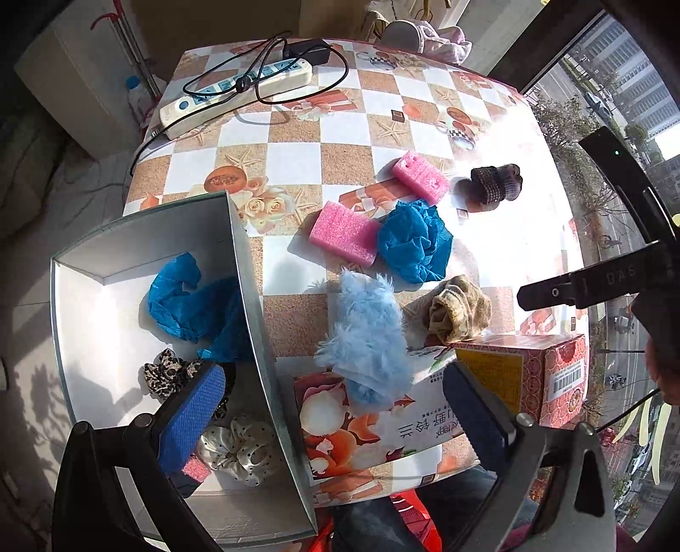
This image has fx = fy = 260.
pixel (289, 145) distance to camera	0.287 m
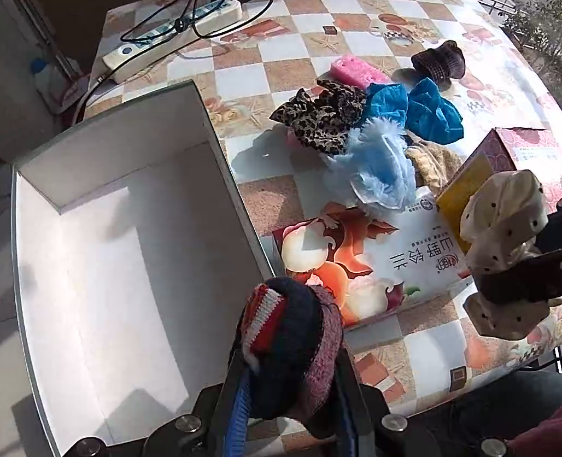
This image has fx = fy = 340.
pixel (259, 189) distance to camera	0.354 m
